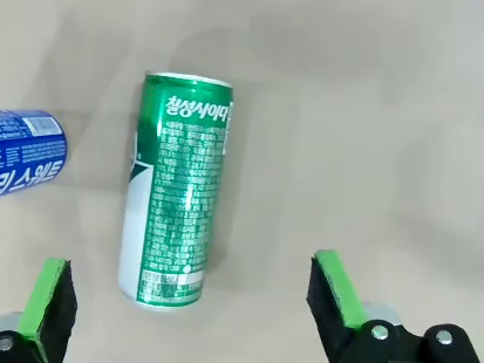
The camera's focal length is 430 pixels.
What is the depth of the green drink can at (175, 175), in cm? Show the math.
True size ≈ 12.8 cm
Endpoints: (157, 307), (190, 76)
Apparent size = √((190 − 157)² + (307 − 76)²) = 233 px
Depth = focal length × true size ÷ apparent size = 430 × 12.8 ÷ 233 = 23.6 cm
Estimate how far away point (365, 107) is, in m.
0.24
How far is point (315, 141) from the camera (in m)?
0.25
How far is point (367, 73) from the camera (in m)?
0.24
